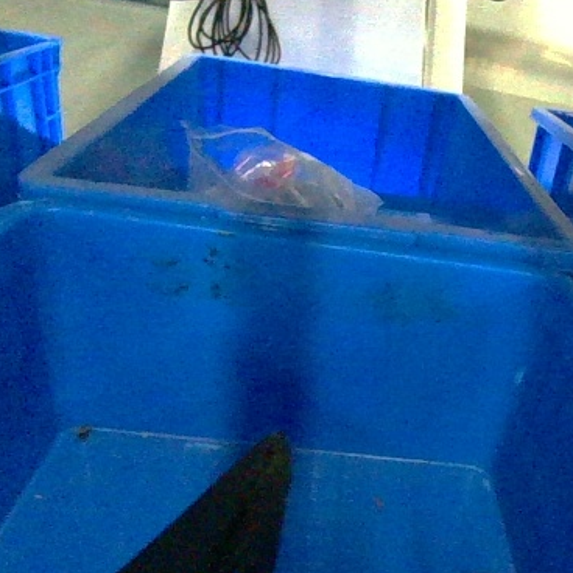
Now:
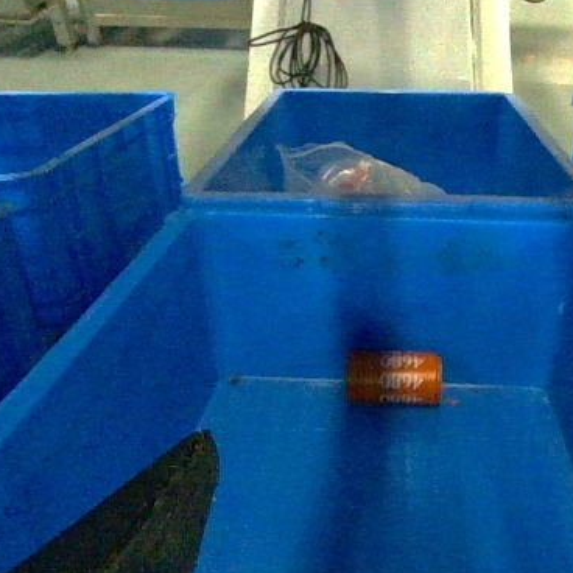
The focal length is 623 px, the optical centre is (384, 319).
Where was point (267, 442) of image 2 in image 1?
[112, 534]
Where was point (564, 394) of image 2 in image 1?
[513, 486]
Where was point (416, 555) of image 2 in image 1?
out of view
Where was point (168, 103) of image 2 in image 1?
[52, 50]
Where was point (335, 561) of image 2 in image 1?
out of view
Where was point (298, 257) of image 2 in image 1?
[180, 281]
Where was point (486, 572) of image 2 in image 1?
out of view
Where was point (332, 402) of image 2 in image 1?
[214, 470]
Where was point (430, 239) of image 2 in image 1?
[362, 274]
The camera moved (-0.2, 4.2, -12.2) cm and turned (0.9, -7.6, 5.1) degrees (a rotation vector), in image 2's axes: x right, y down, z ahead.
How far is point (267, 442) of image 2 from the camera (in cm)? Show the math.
Same point in image 1: (112, 534)
Lens distortion: small
Without the rotation = (112, 534) rotated by (-0.9, 7.6, -5.1) degrees = (224, 554)
Disparity in y = 554 - 442 = 112 px
Pixels from centre = 554 - 319 = 235 px
Depth = (focal length × move down - pixels from centre × move ahead) / disparity = (623 × 4.2 - 235 × (-12.2)) / 112 = (2616.6 - (-2867)) / 112 = 5483.6 / 112 = 49.0 cm
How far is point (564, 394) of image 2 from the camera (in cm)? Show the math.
Same point in image 1: (513, 486)
Lens distortion: small
Without the rotation = (513, 486) rotated by (-0.9, 7.6, -5.1) degrees = (619, 487)
Disparity in y = 487 - 394 = 93 px
Pixels from centre = 487 - 319 = 168 px
Depth = (focal length × move down - pixels from centre × move ahead) / disparity = (623 × 4.2 - 168 × (-12.2)) / 93 = (2616.6 - (-2049.6)) / 93 = 4666.2 / 93 = 50.2 cm
